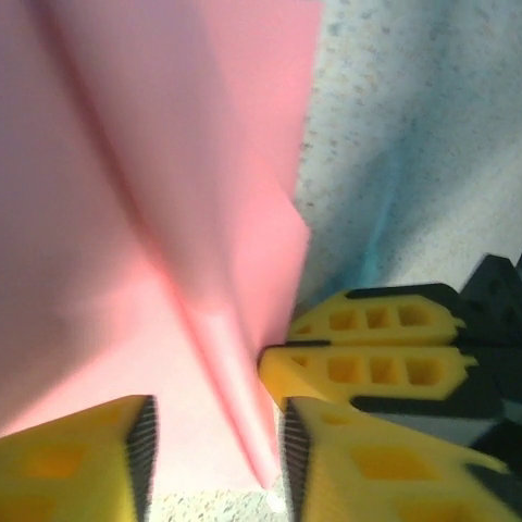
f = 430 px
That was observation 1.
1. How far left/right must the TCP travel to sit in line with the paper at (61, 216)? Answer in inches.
1.2 left
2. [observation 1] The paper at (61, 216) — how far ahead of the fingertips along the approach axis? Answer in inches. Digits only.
0.3
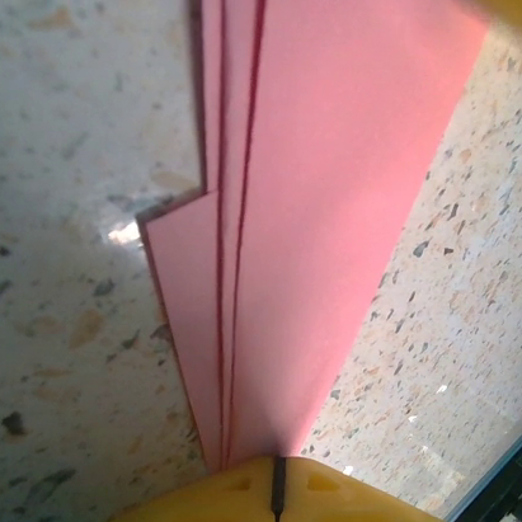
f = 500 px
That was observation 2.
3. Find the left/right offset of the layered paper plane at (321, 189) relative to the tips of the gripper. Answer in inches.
0.2 right
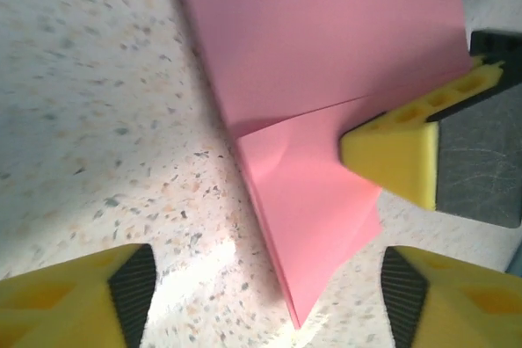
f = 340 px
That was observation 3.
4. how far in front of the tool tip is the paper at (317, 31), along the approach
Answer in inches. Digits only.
2.9
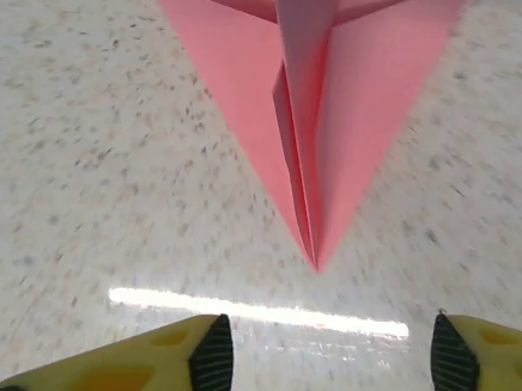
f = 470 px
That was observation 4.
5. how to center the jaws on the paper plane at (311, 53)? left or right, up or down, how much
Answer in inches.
0.3 left / 1.3 up
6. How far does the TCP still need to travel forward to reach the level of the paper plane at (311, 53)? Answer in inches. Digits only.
4.0
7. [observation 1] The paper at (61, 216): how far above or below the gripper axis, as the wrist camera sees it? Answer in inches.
1.7 up
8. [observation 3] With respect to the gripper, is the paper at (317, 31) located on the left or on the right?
right
